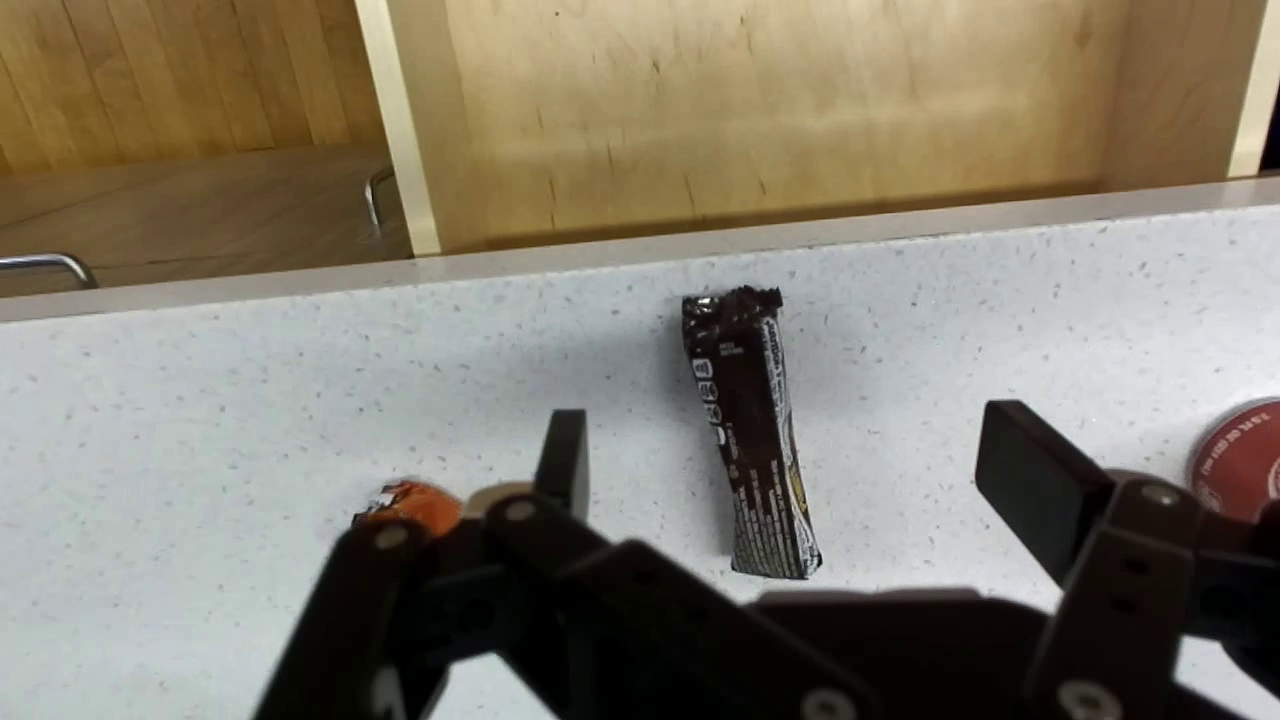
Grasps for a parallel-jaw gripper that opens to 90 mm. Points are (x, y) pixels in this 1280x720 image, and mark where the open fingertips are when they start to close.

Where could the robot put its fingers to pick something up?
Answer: [[690, 442], [812, 421]]

